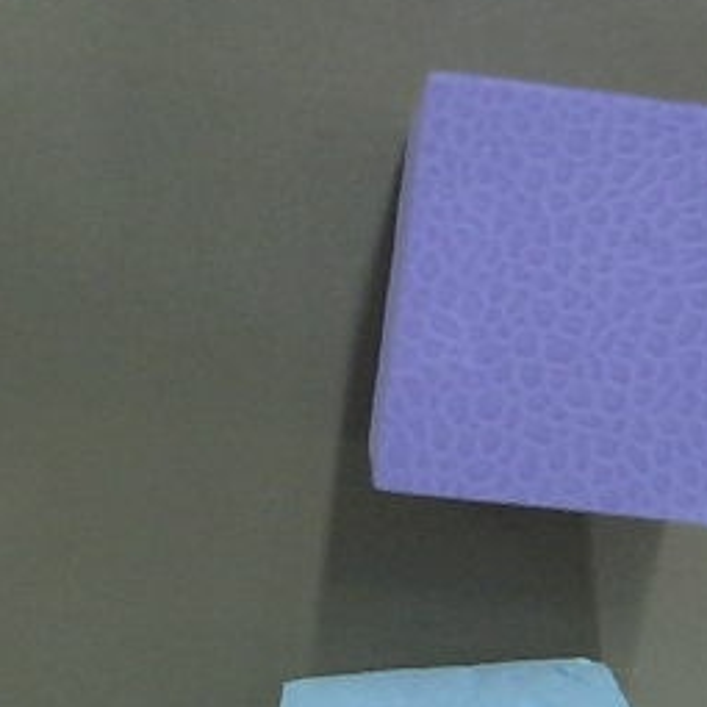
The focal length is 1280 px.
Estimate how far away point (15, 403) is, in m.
0.242
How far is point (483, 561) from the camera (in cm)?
24.7
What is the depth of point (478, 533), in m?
0.247
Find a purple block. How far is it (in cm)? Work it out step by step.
Location: (608, 253)
Edges: (576, 508), (628, 98)
Size in the image = √((628 − 576)² + (508 − 98)²) = 413 px
True size ≈ 6.0 cm
Depth = focal length × true size / size in the image = 1280 × 6.0 / 413 = 18.6 cm
